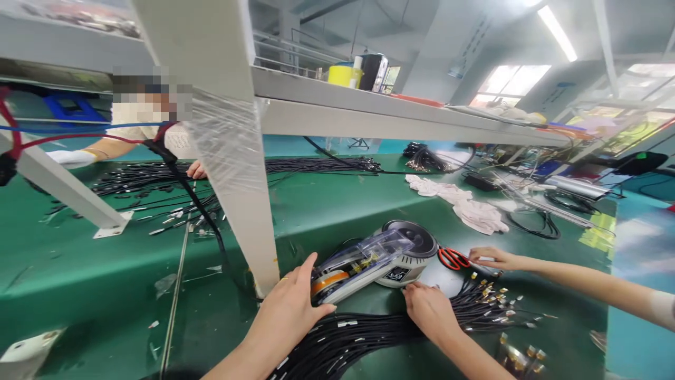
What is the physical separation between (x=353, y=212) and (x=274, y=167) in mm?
484

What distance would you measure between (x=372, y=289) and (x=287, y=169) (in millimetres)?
692

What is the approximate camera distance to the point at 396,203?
0.694 m

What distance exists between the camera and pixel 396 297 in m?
0.370

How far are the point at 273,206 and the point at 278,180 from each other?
203 mm

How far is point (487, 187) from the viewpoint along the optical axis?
105.2 centimetres

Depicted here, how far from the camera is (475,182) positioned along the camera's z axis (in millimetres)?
1104

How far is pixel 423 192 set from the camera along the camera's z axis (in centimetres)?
83.7

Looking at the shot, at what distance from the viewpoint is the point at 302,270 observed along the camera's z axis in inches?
9.99

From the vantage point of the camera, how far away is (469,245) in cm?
59.0

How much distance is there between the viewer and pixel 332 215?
0.567m

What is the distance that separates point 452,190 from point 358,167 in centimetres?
54.1

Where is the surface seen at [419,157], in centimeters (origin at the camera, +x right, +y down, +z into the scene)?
(54.9, -32.6, 123.7)

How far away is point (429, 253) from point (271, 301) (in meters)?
0.297

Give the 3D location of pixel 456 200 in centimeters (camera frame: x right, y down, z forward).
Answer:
(54.6, 6.4, 81.7)

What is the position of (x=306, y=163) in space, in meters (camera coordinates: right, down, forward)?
(-0.201, -0.184, 0.873)

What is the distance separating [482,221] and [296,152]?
1022 millimetres

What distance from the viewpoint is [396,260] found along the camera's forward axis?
328mm
